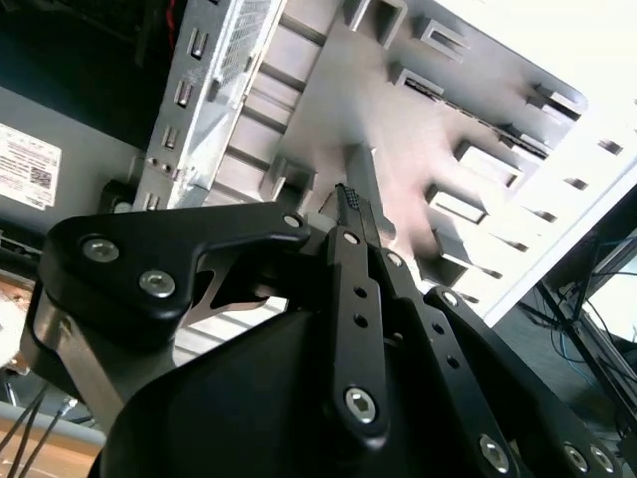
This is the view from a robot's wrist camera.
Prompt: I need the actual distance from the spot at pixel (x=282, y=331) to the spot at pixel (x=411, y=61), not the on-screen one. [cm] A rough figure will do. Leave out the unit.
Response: 29

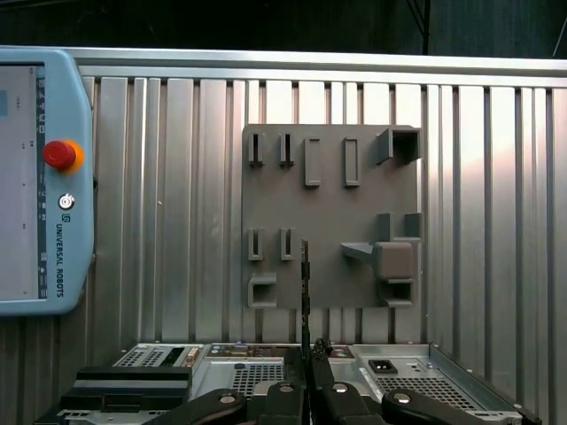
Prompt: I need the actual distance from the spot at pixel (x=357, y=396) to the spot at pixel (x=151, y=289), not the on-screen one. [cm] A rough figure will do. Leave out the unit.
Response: 35

